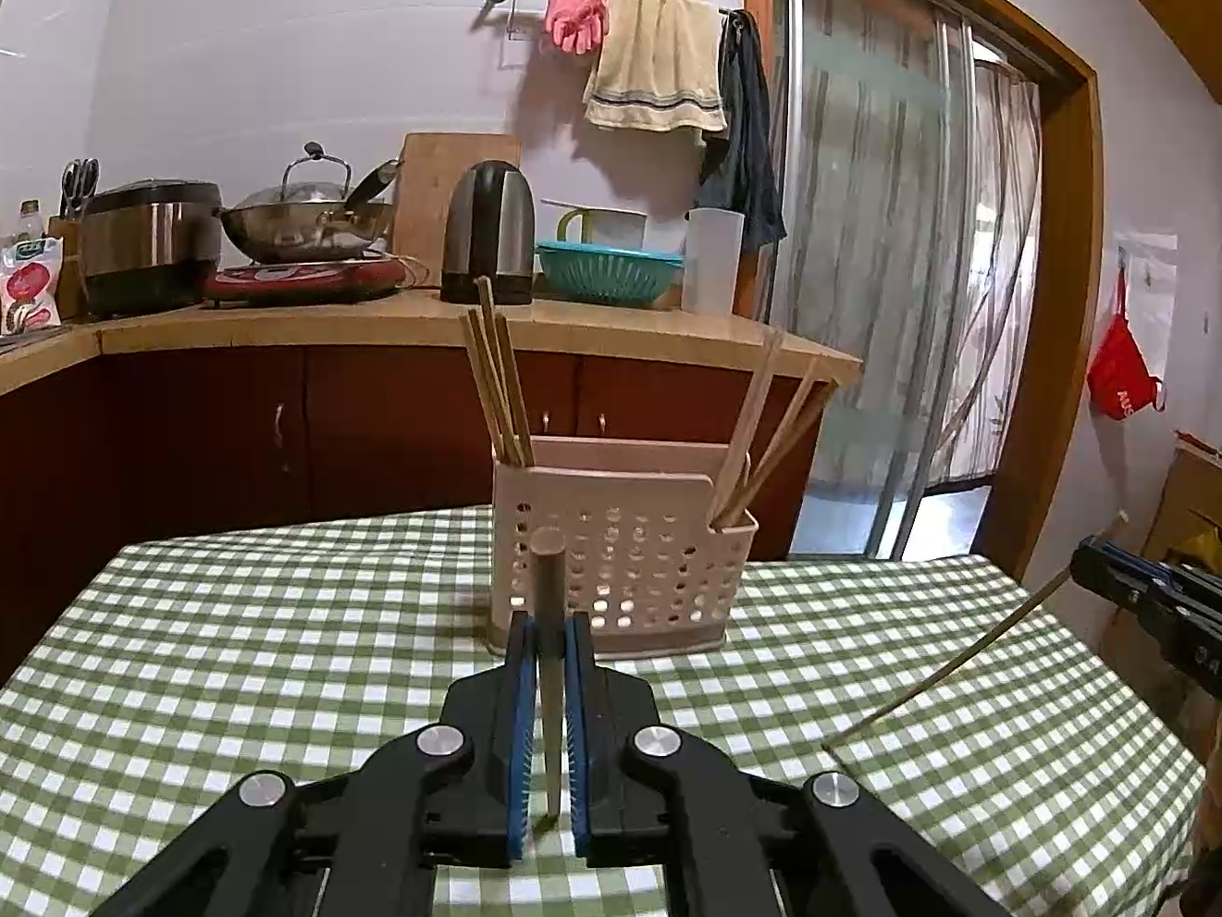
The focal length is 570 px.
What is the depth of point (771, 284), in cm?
134.6
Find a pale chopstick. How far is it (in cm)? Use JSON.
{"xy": [502, 328], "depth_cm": 29.0}
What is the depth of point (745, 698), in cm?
37.1
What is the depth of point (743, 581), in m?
0.518
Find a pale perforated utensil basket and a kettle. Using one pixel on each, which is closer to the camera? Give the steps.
Pale perforated utensil basket: pixel (656, 579), depth ≈ 38.3 cm
Kettle: pixel (492, 207), depth ≈ 76.1 cm
Compare the depths: 38.3 < 76.1
Answer: pale perforated utensil basket
